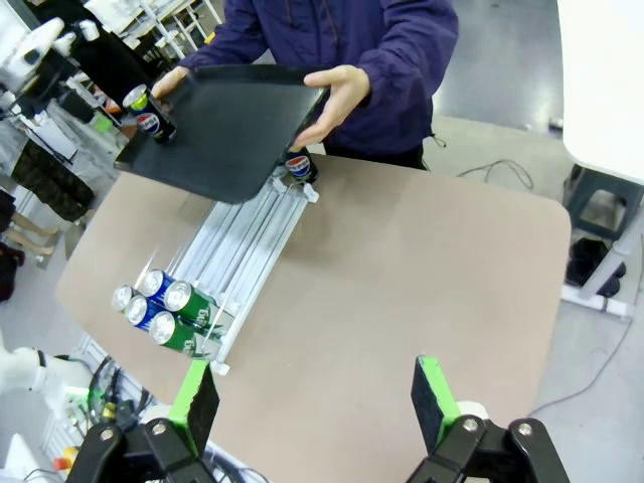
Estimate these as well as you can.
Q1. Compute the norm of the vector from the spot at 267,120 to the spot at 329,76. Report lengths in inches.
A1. Roughly 5.3 in in a straight line.

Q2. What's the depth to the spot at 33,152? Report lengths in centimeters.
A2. The camera is 192.4 cm from the spot at 33,152.

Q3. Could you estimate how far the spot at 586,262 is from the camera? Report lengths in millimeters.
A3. The camera is 1199 mm from the spot at 586,262.

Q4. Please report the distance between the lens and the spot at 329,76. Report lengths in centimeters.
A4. The camera is 42.4 cm from the spot at 329,76.

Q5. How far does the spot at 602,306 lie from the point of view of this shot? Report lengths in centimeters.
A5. Its depth is about 113.7 cm.

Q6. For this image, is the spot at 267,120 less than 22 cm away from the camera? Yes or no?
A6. No.

